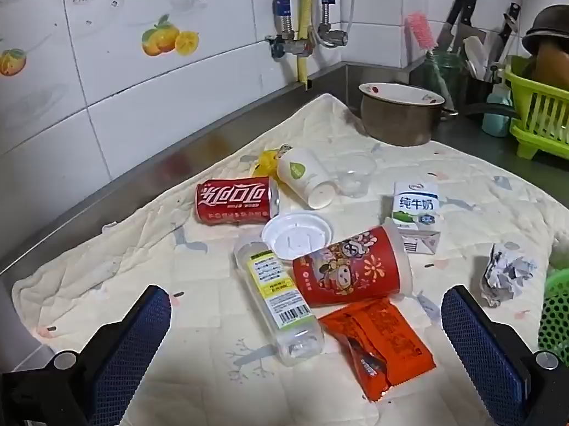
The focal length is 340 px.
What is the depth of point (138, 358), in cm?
8.2
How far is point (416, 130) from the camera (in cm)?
64.0
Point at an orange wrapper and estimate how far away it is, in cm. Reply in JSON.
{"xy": [386, 355], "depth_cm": 27.9}
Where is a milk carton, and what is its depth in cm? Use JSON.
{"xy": [417, 202], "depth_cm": 44.1}
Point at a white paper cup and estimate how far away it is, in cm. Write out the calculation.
Position in the image: (301, 169)
Opposite edges: (284, 153), (331, 201)
Apparent size = √((331 - 284)² + (201 - 153)²) = 67 px
True size ≈ 10.2 cm
Depth = focal length · true size / apparent size = 340 · 10.2 / 67 = 51.8 cm
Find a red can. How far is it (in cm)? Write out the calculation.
Position in the image: (234, 199)
Opposite edges: (195, 202), (278, 199)
Apparent size = √((278 - 195)² + (202 - 199)²) = 83 px
True size ≈ 11.4 cm
Depth = focal length · true size / apparent size = 340 · 11.4 / 83 = 46.7 cm
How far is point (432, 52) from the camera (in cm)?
72.5
